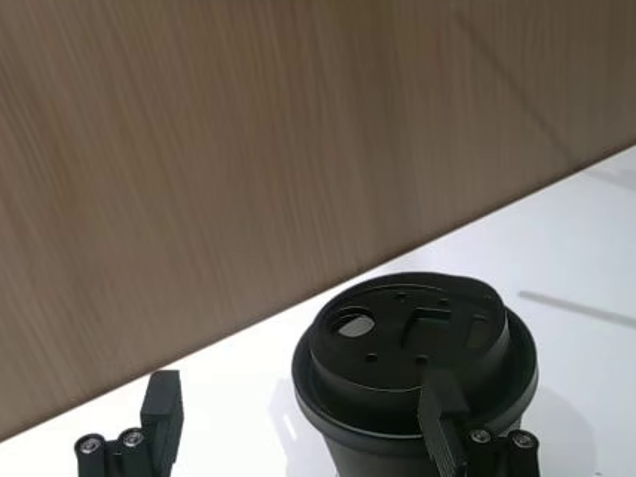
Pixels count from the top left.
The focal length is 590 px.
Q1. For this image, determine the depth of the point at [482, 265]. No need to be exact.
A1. 46 cm

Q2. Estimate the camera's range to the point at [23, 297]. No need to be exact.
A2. 34 cm

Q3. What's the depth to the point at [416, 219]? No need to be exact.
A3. 48 cm

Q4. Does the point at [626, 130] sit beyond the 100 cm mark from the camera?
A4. No

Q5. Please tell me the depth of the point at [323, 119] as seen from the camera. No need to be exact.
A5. 40 cm

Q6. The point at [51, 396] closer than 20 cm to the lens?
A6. No

